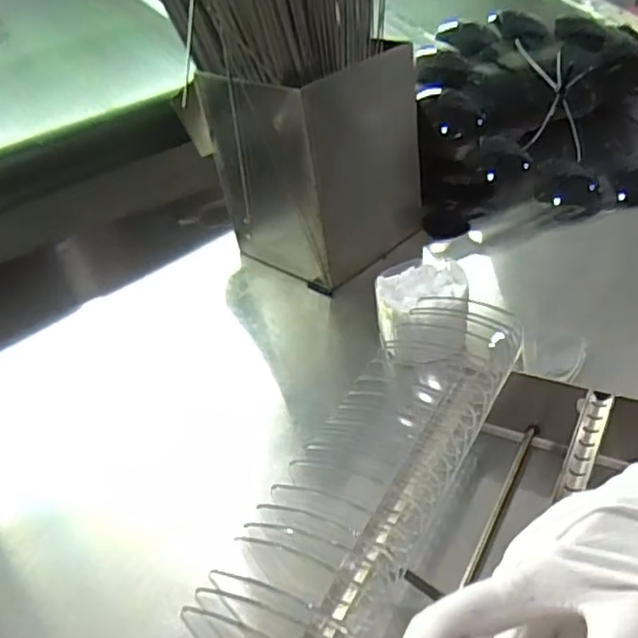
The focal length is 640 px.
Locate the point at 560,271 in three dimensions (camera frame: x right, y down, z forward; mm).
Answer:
(254, -50, 665)

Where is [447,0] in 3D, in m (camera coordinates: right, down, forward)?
(0.210, -0.518, 1.054)

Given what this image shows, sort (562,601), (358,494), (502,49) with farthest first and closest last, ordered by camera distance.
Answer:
(502,49), (358,494), (562,601)

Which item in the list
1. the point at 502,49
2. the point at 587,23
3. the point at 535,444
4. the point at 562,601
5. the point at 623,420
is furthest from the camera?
the point at 587,23

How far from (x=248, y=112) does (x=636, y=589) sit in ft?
1.695

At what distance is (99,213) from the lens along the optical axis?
0.865 metres

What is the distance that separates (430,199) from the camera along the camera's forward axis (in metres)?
0.765

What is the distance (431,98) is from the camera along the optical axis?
79.0 centimetres

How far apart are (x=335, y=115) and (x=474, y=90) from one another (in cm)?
30.6

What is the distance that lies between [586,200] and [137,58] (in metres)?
0.600

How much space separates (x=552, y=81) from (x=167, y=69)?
47.4cm

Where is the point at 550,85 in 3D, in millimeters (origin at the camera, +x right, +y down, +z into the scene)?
(287, -290, 793)

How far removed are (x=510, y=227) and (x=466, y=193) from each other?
0.075 metres

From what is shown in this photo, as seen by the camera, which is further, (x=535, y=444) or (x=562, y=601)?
(x=535, y=444)

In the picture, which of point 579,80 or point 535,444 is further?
point 579,80

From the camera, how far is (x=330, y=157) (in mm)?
587

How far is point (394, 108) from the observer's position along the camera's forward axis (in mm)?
642

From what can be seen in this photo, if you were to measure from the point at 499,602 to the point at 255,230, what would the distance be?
54.1cm

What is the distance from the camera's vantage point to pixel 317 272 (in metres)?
0.665

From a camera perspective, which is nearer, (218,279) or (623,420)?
(623,420)

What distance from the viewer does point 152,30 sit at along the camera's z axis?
868mm

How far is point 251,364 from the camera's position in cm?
85.9

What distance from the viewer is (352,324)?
631mm
